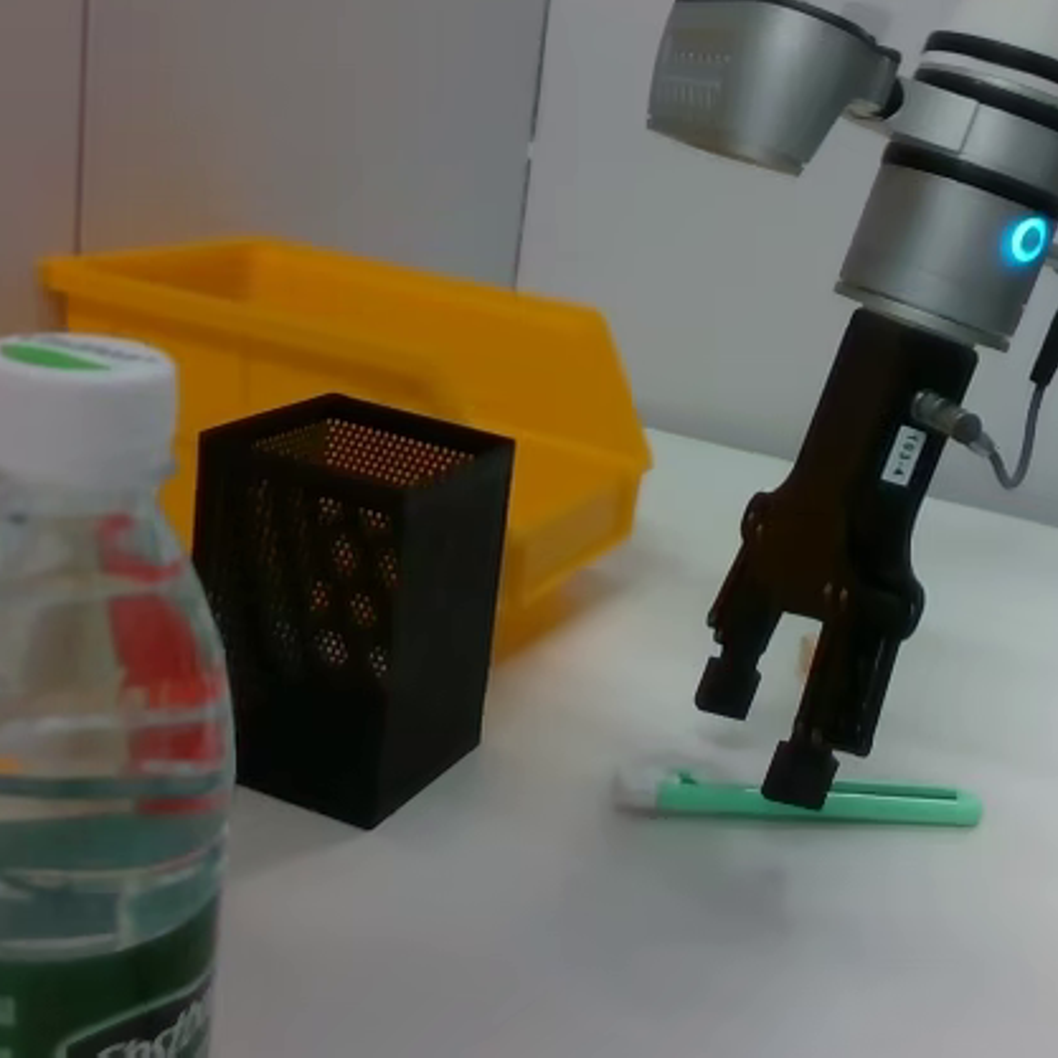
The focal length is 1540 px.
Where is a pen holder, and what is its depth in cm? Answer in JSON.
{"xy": [346, 539], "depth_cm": 44.4}
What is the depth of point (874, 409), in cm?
43.7
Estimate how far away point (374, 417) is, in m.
0.514
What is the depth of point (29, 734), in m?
0.252
